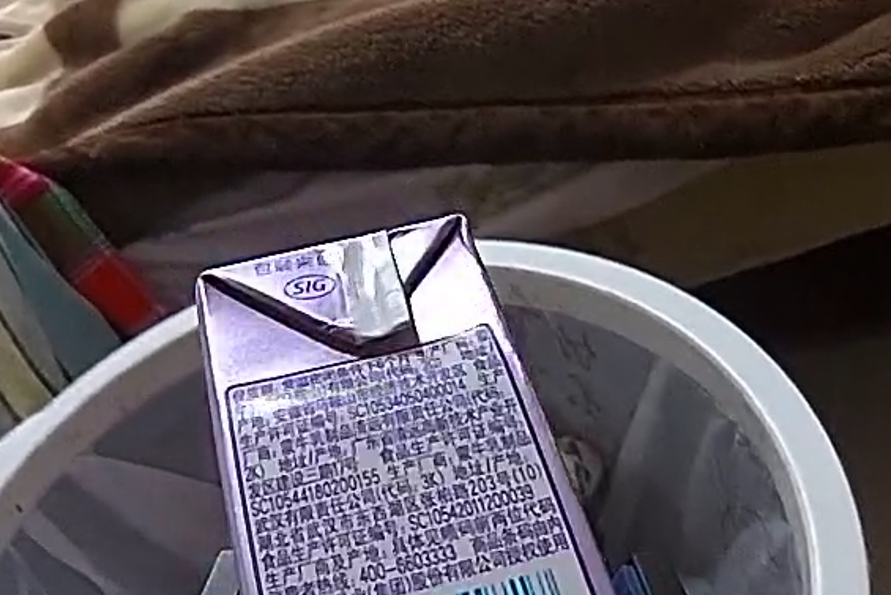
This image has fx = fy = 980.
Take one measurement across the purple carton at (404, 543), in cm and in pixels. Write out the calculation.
Actual span ~ 3.5 cm
Endpoints: (242, 581), (578, 503)
Span in the image = sqrt((578 - 242)**2 + (581 - 503)**2) = 345 px
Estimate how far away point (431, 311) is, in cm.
11.4
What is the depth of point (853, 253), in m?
0.960
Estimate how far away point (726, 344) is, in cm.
22.7
